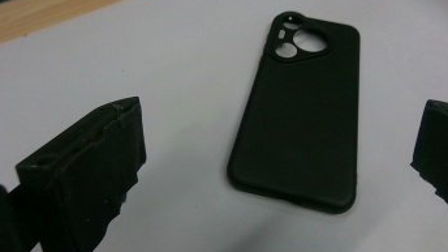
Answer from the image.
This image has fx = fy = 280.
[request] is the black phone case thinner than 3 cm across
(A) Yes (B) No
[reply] B
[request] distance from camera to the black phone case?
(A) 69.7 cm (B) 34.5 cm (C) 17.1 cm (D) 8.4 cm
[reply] C
